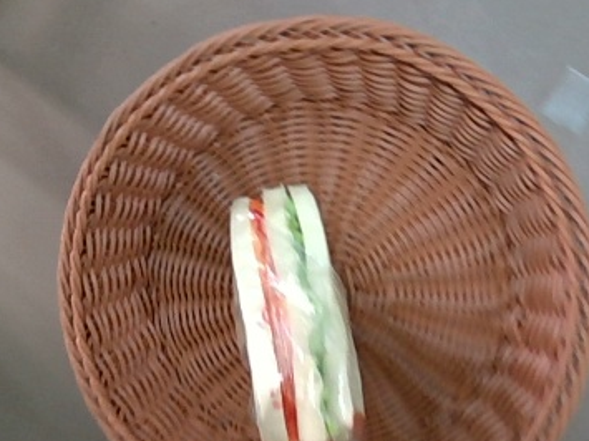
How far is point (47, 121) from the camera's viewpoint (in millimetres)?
423

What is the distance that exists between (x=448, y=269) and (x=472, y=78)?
111 millimetres

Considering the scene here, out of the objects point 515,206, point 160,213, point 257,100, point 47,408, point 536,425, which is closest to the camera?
point 536,425

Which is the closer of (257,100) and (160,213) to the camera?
(257,100)

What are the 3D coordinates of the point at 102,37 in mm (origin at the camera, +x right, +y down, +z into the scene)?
(-120, -114, 413)

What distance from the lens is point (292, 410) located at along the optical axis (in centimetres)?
28.9

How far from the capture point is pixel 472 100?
32.1cm

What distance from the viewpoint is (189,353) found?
40.3 cm

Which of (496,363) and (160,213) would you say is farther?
(160,213)

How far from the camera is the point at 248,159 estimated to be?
0.385 meters

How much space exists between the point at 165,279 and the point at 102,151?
0.295ft

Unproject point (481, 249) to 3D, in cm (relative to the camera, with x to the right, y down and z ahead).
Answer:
(10.8, 1.7, 36.8)

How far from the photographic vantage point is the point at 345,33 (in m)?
0.331

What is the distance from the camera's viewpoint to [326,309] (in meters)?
0.312

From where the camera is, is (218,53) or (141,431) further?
(141,431)

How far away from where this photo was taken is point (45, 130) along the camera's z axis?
1.389 ft

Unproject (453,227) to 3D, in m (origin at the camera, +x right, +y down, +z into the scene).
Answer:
(0.092, 0.005, 0.370)

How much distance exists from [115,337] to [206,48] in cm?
17.6

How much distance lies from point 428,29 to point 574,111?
0.318ft

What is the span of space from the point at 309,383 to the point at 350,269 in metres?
0.104

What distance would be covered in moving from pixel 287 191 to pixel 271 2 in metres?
0.120

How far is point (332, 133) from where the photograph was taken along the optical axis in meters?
0.377

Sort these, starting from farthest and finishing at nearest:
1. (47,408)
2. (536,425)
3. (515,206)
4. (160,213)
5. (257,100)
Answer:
(47,408)
(160,213)
(257,100)
(515,206)
(536,425)
